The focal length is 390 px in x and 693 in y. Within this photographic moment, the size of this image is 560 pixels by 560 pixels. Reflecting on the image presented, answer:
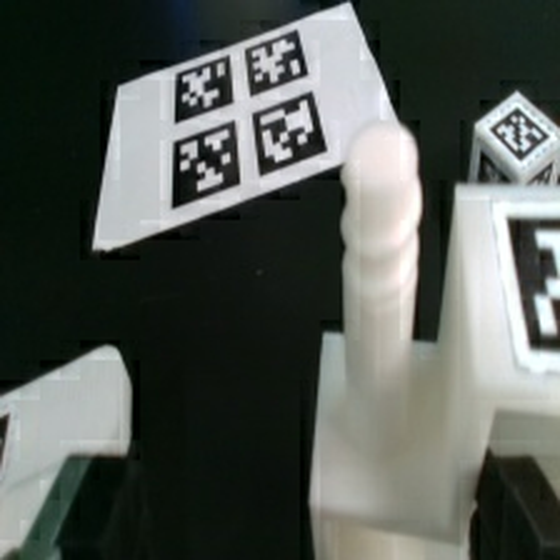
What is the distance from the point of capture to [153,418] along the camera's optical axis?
0.195 metres

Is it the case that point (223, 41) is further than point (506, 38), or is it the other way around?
point (223, 41)

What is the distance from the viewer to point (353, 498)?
11.3cm

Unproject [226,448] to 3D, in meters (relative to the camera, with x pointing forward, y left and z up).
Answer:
(0.182, 0.027, -0.045)

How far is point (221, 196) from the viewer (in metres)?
0.264

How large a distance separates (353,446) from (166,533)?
0.302 feet

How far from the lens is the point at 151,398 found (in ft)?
0.657

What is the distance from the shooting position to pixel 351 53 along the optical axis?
31.9 centimetres

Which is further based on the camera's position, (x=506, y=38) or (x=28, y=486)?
(x=506, y=38)

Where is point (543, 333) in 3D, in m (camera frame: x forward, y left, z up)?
(0.093, -0.061, -0.008)

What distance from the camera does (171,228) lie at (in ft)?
0.842

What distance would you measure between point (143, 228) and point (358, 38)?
0.192m

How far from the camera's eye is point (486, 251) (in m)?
0.106

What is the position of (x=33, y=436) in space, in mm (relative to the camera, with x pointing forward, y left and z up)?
(175, 111, -40)

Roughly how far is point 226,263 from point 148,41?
21.6 cm

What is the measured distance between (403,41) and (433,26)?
26 millimetres

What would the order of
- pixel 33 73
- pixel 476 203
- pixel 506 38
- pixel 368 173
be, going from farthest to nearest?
pixel 33 73
pixel 506 38
pixel 476 203
pixel 368 173

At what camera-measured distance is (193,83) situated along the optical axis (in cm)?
33.4

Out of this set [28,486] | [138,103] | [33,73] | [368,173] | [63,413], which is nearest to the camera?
[368,173]

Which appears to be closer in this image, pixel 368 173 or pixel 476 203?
pixel 368 173

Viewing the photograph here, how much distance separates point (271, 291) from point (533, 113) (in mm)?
147

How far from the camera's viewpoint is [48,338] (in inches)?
9.01

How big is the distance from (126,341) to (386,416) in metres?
0.158
